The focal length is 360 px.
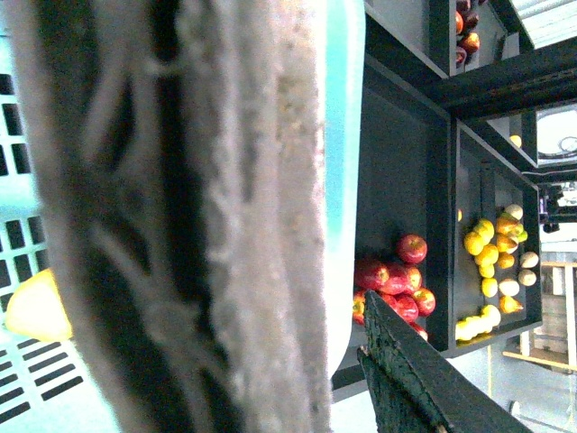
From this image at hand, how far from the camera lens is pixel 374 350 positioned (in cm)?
8.9

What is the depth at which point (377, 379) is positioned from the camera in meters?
0.085

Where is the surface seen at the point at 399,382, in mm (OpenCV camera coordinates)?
(24, 34, 76)

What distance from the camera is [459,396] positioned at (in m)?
0.064

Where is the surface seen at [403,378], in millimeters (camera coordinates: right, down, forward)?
(24, 33, 75)

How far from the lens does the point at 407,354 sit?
75 millimetres

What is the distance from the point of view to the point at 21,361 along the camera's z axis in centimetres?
24.8

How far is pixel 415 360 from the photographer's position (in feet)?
0.240

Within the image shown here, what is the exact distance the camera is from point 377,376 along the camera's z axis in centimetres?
8.5

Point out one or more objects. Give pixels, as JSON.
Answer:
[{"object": "lemon", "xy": [36, 308]}]

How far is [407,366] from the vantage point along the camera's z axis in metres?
0.073
